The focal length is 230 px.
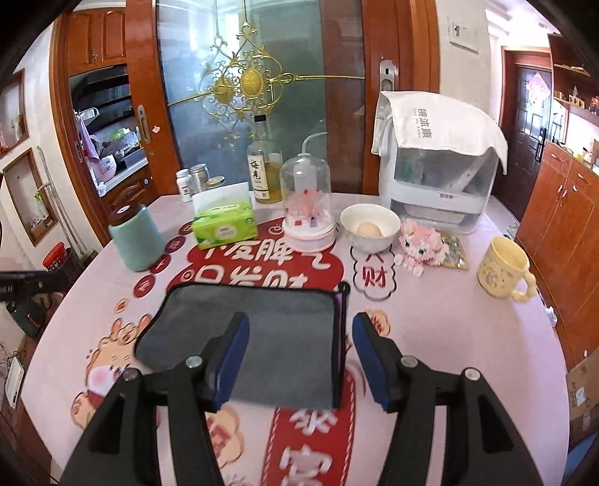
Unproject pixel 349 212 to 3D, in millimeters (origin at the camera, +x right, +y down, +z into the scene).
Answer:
(97, -87, 437)

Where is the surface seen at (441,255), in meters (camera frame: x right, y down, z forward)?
(0.256, -0.002, 0.359)

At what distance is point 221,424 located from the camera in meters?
0.215

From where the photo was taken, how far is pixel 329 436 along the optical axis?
20.3cm

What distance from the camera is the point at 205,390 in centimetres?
6.5

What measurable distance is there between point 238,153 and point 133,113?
182.3 cm

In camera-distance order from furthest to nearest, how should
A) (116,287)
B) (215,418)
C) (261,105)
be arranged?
(261,105) → (116,287) → (215,418)

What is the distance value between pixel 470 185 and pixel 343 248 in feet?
1.045

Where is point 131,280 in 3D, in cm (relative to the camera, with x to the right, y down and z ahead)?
(-38.3, 5.2, 41.3)

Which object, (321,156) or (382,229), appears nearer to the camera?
(382,229)

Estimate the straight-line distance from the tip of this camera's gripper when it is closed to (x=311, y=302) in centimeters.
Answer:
21.6

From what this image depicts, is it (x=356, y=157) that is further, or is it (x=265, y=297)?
(x=356, y=157)

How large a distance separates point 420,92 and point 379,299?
40.5 centimetres

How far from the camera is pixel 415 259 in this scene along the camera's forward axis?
1.230ft

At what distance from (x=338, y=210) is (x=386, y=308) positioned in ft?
0.994

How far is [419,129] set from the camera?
319 millimetres

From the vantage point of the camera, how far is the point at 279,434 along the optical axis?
0.682 ft

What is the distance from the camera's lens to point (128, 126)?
1.234 meters

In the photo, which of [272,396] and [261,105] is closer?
[272,396]

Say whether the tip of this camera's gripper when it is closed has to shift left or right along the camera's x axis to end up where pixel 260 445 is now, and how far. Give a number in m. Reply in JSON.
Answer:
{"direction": "left", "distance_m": 0.048}

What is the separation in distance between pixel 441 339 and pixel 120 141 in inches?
79.30

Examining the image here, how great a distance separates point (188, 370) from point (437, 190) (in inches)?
19.14

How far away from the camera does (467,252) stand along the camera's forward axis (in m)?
0.410

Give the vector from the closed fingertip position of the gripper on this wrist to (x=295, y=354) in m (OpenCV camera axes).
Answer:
(-0.008, 0.088, 0.145)

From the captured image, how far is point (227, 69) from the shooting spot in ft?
1.520

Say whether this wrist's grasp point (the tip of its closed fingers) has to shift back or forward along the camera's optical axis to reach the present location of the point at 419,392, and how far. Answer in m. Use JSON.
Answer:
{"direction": "back", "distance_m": 0.070}

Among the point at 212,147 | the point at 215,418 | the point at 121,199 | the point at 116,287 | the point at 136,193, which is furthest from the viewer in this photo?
the point at 136,193
